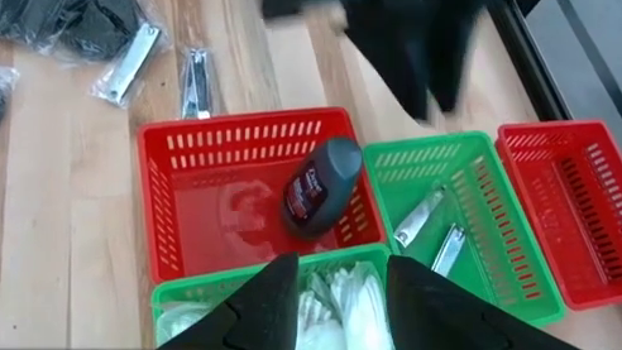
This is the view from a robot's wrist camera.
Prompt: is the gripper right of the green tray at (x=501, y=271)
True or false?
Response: false

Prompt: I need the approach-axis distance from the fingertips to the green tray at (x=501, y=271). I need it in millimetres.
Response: 192 mm along the approach axis.

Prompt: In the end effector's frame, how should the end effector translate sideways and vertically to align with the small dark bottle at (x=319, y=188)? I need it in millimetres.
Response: It's 2 mm to the left and 26 mm down.

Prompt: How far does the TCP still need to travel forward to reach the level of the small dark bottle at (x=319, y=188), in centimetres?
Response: Around 13.7 cm to go.

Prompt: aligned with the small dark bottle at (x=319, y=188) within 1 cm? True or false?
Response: false

